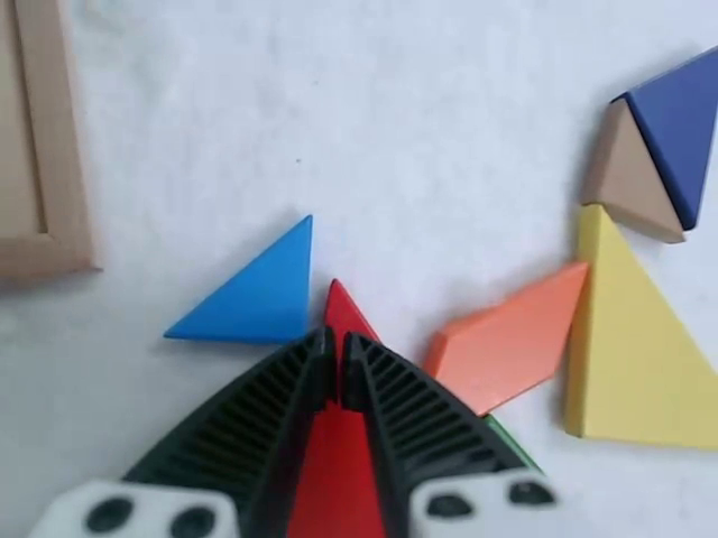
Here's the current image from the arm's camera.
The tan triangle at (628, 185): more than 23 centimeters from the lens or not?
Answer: Nope
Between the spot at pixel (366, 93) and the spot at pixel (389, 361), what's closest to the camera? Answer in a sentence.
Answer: The spot at pixel (389, 361) is closest.
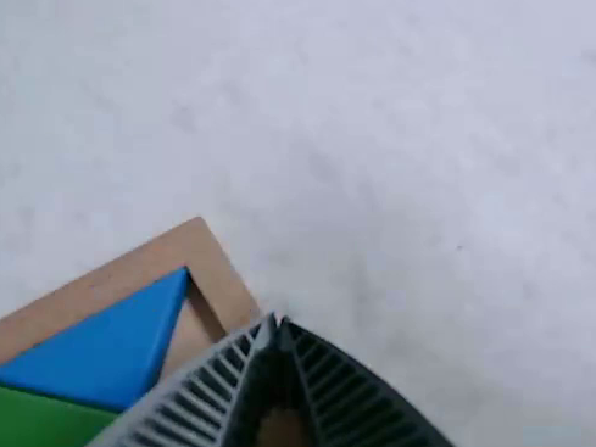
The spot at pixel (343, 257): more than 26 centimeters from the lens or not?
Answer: Nope
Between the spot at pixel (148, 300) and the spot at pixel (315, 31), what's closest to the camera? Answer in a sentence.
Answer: The spot at pixel (148, 300) is closest.
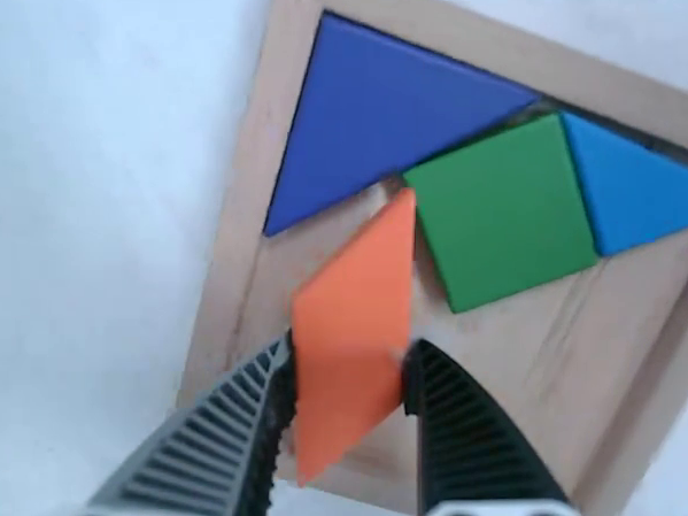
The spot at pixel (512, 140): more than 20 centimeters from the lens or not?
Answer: Nope
